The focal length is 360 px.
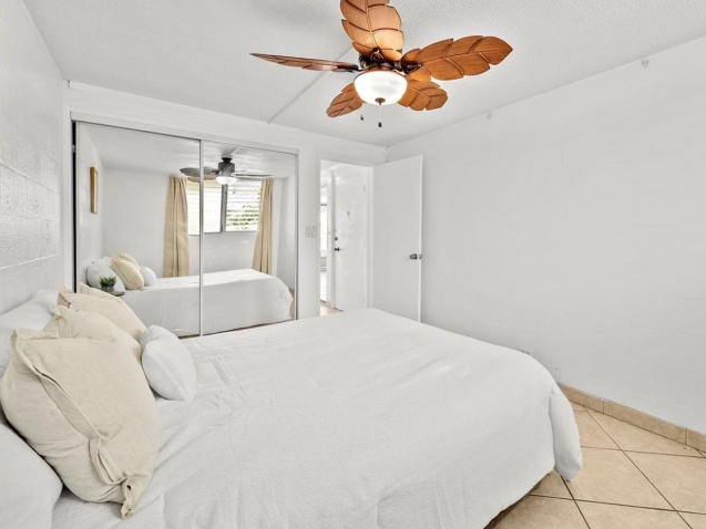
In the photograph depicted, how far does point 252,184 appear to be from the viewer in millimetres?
3786

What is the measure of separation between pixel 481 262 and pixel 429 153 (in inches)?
55.3

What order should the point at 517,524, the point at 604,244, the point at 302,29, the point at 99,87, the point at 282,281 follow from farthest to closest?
the point at 282,281, the point at 99,87, the point at 604,244, the point at 302,29, the point at 517,524

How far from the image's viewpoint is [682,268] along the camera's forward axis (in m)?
2.02

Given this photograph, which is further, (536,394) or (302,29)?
(302,29)

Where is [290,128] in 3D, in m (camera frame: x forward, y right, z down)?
(3.89, -0.66, -1.50)

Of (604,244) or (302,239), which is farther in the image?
(302,239)

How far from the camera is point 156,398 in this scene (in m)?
1.46

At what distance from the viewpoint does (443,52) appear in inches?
62.3

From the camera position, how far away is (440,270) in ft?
12.5

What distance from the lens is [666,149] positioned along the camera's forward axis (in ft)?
6.72

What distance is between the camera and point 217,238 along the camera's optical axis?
143 inches

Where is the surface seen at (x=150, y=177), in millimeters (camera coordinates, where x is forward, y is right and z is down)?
(3314, -1803, -796)

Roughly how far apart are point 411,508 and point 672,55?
112 inches

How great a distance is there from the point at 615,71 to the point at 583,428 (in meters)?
2.44

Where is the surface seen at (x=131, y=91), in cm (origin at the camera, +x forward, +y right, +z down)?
(304, -182, -145)

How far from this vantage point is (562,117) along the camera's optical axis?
2591 mm

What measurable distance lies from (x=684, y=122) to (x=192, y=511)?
300 centimetres

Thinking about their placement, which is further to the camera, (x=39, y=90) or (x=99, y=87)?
(x=99, y=87)

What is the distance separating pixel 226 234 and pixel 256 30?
2.07 m

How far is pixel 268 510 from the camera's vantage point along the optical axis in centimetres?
95

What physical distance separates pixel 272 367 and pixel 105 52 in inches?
91.3

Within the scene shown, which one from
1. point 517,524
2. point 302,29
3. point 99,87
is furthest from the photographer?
point 99,87
